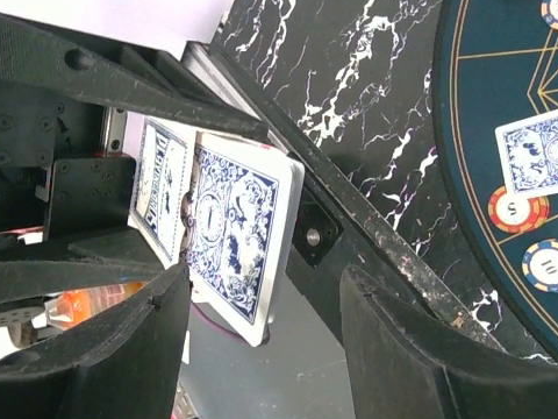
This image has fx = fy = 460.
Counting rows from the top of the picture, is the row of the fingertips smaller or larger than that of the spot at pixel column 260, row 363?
The row number is smaller for the fingertips.
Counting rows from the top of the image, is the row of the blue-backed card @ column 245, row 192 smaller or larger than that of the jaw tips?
The row number is smaller for the blue-backed card @ column 245, row 192.
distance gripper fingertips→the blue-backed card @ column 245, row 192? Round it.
That's about 3 cm.
